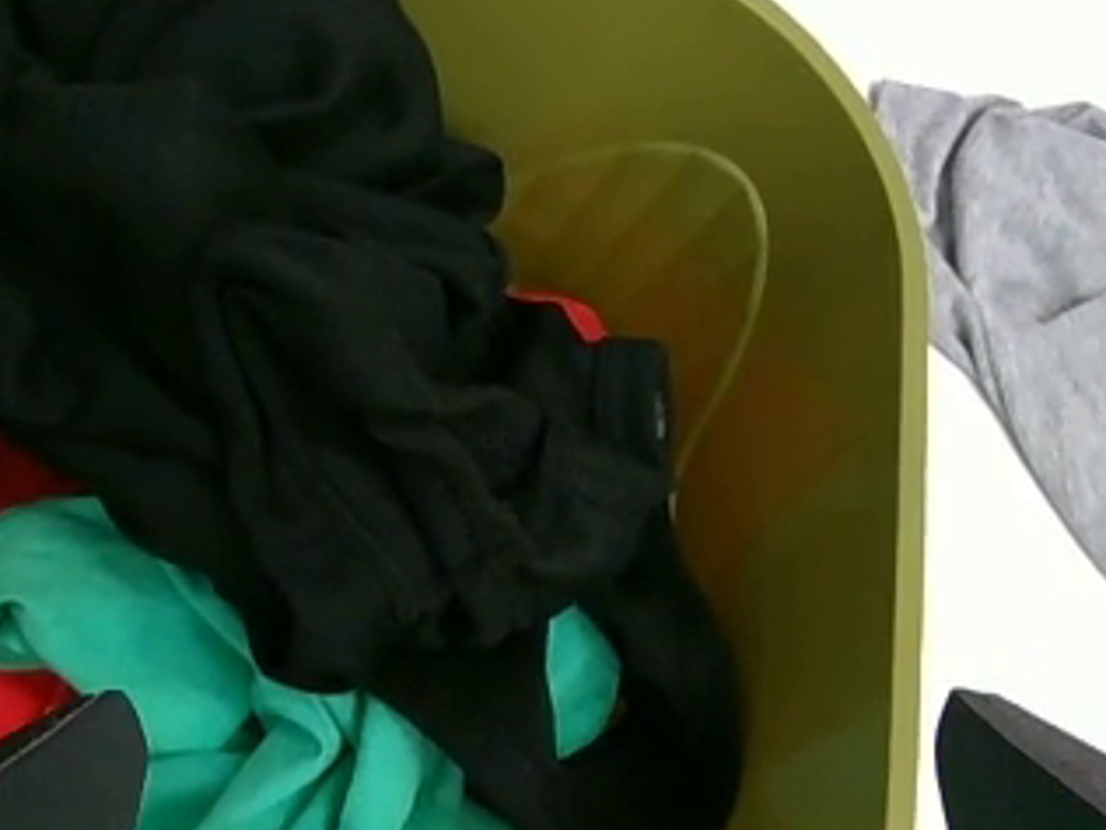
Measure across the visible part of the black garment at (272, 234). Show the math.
Real size ≈ 12.0 cm
Edge pixels: (42, 453), (433, 82)
Size in pixels = √((433 - 42)² + (453 - 82)²) = 539 px
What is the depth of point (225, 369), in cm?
24.9
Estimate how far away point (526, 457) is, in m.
0.287
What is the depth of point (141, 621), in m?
0.294
